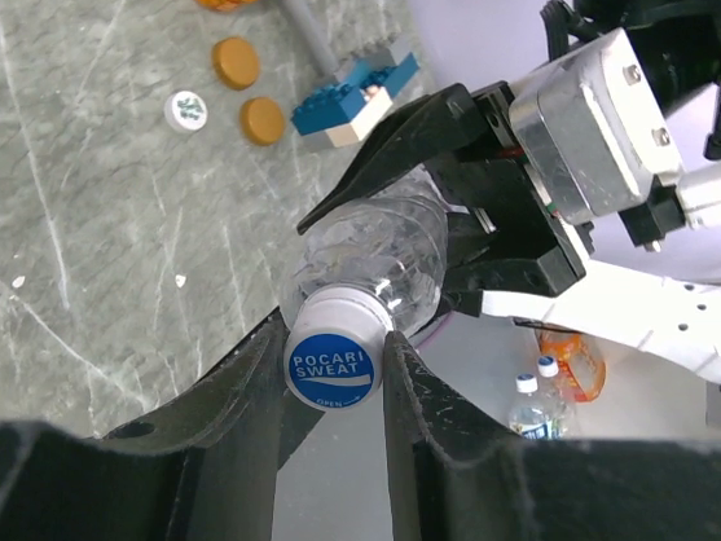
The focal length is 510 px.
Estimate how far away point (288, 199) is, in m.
0.46
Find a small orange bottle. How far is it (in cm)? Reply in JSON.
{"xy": [577, 356], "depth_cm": 86.0}
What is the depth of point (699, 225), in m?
0.14
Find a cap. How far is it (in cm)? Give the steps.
Position in the image: (333, 351)
Edges: (323, 410), (350, 287)
Span in pixels = √((350 - 323)² + (410 - 287)²) = 126 px
Physical span ≈ 3.7 cm
Depth = focal length × physical span / span in pixels = 510 × 3.7 / 126 = 15.0 cm
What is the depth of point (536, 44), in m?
0.59
